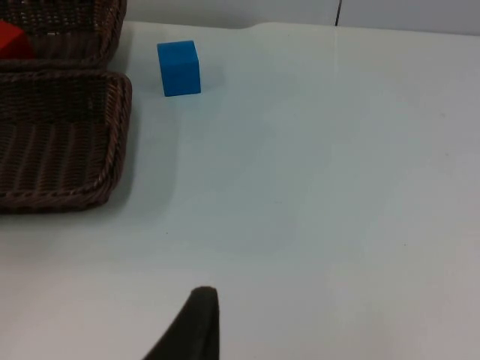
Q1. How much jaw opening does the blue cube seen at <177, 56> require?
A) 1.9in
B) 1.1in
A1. A

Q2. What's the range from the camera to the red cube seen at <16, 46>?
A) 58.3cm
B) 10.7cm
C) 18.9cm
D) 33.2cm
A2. A

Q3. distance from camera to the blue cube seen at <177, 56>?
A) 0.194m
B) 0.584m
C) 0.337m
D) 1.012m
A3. B

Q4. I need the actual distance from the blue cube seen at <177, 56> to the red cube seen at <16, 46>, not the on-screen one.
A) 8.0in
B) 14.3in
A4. A

